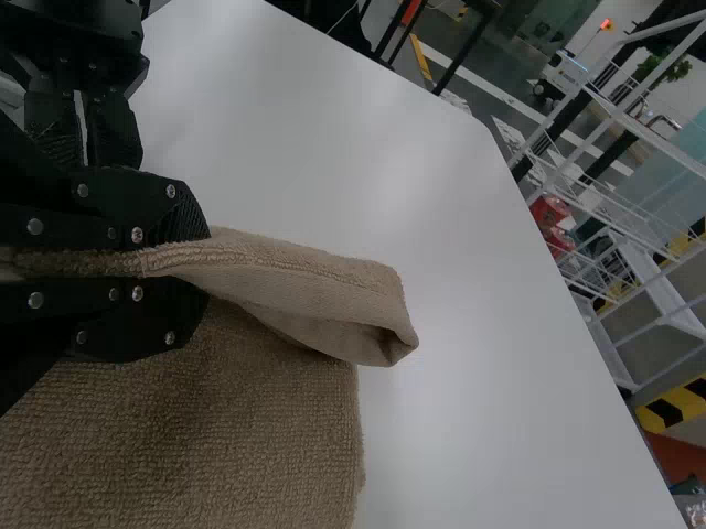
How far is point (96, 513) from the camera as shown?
7.23 inches

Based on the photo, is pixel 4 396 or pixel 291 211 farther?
pixel 291 211

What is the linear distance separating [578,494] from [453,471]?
11.7 cm

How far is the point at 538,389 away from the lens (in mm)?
396

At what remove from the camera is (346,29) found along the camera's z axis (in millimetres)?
2183

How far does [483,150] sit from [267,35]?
0.42m

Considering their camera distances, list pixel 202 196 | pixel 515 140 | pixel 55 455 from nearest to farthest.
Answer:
pixel 55 455, pixel 202 196, pixel 515 140

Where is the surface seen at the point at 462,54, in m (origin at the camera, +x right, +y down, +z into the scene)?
(0.436, -0.869, 1.802)

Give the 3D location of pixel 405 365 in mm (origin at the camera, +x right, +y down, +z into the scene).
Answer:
(37, 81, 340)

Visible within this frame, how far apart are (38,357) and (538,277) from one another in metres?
0.54

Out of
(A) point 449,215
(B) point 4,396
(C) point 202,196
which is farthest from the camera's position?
(A) point 449,215

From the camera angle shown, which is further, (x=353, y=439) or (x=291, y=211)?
(x=291, y=211)

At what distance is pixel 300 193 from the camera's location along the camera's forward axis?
434 mm

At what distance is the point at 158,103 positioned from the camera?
41.4 cm

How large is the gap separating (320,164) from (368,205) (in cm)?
7.2

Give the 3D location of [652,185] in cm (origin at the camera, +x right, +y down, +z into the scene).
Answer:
(156.1, -40.6, 228.3)

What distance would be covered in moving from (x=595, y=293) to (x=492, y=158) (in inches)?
47.48

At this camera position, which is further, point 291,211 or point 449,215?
point 449,215

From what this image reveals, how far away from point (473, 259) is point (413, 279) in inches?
4.55

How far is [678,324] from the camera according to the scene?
5.415 ft

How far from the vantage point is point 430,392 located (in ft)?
1.09

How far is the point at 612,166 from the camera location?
234.17 inches

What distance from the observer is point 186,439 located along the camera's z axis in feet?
0.70
